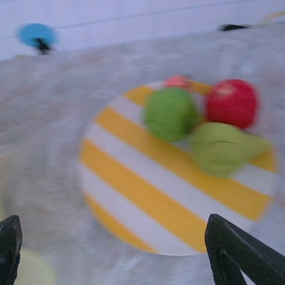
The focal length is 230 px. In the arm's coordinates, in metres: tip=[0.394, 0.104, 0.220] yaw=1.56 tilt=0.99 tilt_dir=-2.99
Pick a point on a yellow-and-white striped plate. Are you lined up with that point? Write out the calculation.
Yellow-and-white striped plate: at (154, 197)
Where the gripper would land if lowered straight down: (157, 257)
Gap right in the image ~ 0.004 m
Gap up in the image ~ 0.070 m
Image right, in the arm's axes = (cos(yaw), sin(yaw)) = (cos(1.56), sin(1.56)) = (0.011, 1.000)
Image up, in the arm's axes = (-sin(yaw), cos(yaw)) = (-1.000, 0.011)
Move = gap right * image right + gap up * image up = 0.004 * (0.011, 1.000) + 0.070 * (-1.000, 0.011) = (-0.070, 0.005) m
Target = tip + move = (0.394, 0.104) + (-0.070, 0.005) = (0.324, 0.109) m
Length of the move = sqrt((-0.070)**2 + 0.005**2) = 0.070 m
Lined up (within 0.02 m)? 0.070 >= 0.02, so no
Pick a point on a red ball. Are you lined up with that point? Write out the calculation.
Red ball: at (231, 104)
Where the gripper would land if lowered straight down: (157, 257)
Gap right in the image ~ 0.106 m
Gap up in the image ~ 0.153 m
Image right, in the arm's axes = (cos(yaw), sin(yaw)) = (cos(1.56), sin(1.56)) = (0.011, 1.000)
Image up, in the arm's axes = (-sin(yaw), cos(yaw)) = (-1.000, 0.011)
Move = gap right * image right + gap up * image up = 0.106 * (0.011, 1.000) + 0.153 * (-1.000, 0.011) = (-0.152, 0.108) m
Target = tip + move = (0.394, 0.104) + (-0.152, 0.108) = (0.242, 0.212) m
Length of the move = sqrt((-0.152)**2 + 0.108**2) = 0.186 m
Lined up (within 0.02 m)? 0.186 >= 0.02, so no
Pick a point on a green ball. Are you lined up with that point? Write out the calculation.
Green ball: at (171, 113)
Where the gripper would land if lowered straight down: (157, 257)
Gap right in the image ~ 0.038 m
Gap up in the image ~ 0.149 m
Image right, in the arm's axes = (cos(yaw), sin(yaw)) = (cos(1.56), sin(1.56)) = (0.011, 1.000)
Image up, in the arm's axes = (-sin(yaw), cos(yaw)) = (-1.000, 0.011)
Move = gap right * image right + gap up * image up = 0.038 * (0.011, 1.000) + 0.149 * (-1.000, 0.011) = (-0.149, 0.040) m
Target = tip + move = (0.394, 0.104) + (-0.149, 0.040) = (0.245, 0.144) m
Length of the move = sqrt((-0.149)**2 + 0.040**2) = 0.154 m
Lined up (within 0.02 m)? 0.154 >= 0.02, so no
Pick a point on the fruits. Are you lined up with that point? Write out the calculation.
Fruits: at (196, 140)
Where the gripper would land if lowered straight down: (157, 257)
Gap right in the image ~ 0.063 m
Gap up in the image ~ 0.123 m
Image right, in the arm's axes = (cos(yaw), sin(yaw)) = (cos(1.56), sin(1.56)) = (0.011, 1.000)
Image up, in the arm's axes = (-sin(yaw), cos(yaw)) = (-1.000, 0.011)
Move = gap right * image right + gap up * image up = 0.063 * (0.011, 1.000) + 0.123 * (-1.000, 0.011) = (-0.122, 0.064) m
Target = tip + move = (0.394, 0.104) + (-0.122, 0.064) = (0.272, 0.168) m
Length of the move = sqrt((-0.122)**2 + 0.064**2) = 0.138 m
Lined up (within 0.02 m)? 0.138 >= 0.02, so no
